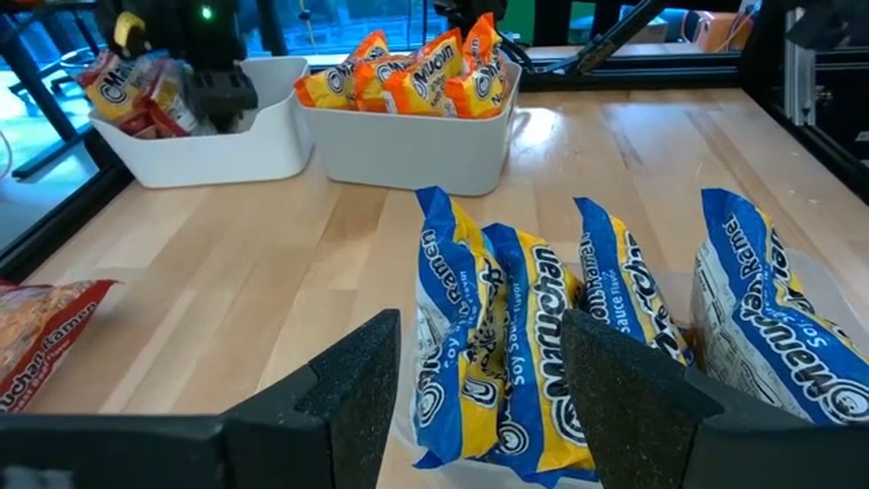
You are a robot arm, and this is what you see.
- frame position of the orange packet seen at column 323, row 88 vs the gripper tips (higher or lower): higher
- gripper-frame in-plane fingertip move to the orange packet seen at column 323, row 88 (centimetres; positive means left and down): [+11.5, -5.6]
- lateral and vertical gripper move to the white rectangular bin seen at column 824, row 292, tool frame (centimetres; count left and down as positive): [-16.5, +3.1]
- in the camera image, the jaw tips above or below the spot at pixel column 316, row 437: above
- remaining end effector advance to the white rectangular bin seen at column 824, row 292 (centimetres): 8.3
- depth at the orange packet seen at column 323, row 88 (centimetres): 39.7
